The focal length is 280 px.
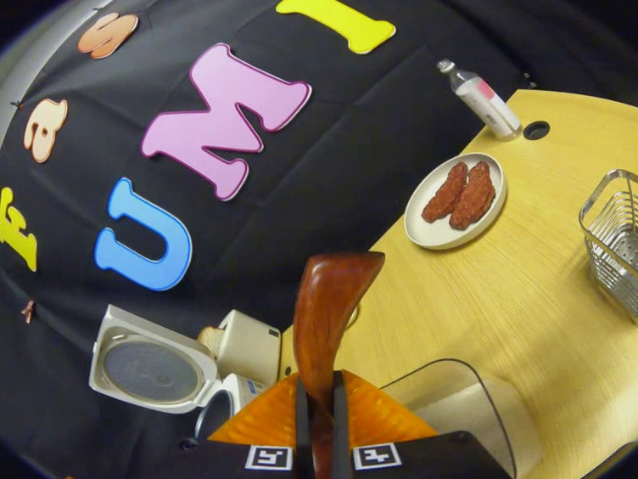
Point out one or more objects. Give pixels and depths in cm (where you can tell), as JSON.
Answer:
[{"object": "spoon", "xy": [327, 314], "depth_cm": 9.7}, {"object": "plate", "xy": [457, 200], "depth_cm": 41.5}, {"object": "clear rice tub", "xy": [461, 416]}]

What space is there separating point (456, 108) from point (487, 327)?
22.64 inches

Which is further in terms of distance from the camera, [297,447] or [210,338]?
[210,338]

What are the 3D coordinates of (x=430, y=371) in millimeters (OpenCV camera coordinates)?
(139, 183, 280)

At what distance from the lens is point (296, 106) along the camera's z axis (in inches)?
21.18

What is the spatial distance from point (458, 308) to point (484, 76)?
671 millimetres

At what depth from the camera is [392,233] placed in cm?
56.6

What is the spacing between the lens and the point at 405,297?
1.360ft

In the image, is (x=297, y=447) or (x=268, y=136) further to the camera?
(x=268, y=136)

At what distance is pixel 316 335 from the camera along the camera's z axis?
99mm

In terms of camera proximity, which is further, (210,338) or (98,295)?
(98,295)

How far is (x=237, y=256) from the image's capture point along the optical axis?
69.4cm

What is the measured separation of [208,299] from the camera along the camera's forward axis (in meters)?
0.747

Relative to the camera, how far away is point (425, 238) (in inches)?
17.47

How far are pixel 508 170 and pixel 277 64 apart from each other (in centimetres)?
52.7

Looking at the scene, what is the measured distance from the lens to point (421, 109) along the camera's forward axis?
0.543 m

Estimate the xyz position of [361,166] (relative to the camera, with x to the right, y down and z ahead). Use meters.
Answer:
(0.099, -0.193, 0.605)
